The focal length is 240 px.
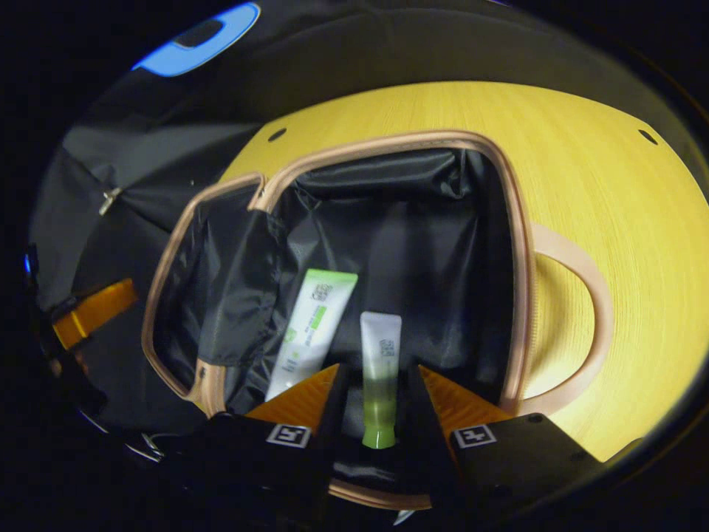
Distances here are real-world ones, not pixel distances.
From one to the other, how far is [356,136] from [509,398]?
0.42m

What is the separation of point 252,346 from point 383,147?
0.25 meters

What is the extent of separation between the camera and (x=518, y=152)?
21.1 cm

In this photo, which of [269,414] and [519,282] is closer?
[269,414]

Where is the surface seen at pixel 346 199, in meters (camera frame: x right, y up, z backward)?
(-0.010, 0.085, -0.258)

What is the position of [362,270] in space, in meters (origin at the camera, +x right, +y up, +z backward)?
(0.008, -0.005, -0.223)

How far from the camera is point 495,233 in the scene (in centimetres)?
14.5

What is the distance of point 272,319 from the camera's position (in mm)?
231

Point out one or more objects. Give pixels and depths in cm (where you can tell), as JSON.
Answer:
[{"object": "open suitcase", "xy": [523, 258], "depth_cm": 10.6}, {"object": "yellow table", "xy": [636, 222]}, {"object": "pink round handle", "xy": [585, 295]}]

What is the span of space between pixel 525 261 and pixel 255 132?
77.8 cm

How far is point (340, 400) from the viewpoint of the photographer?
0.322 ft

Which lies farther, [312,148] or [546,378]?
[312,148]

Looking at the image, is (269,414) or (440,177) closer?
(269,414)

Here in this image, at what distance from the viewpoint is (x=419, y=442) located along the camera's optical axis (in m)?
0.06

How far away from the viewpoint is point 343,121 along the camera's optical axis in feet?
1.25

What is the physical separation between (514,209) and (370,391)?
16.2 centimetres

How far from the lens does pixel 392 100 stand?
352mm

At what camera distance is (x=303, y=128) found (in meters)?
0.43
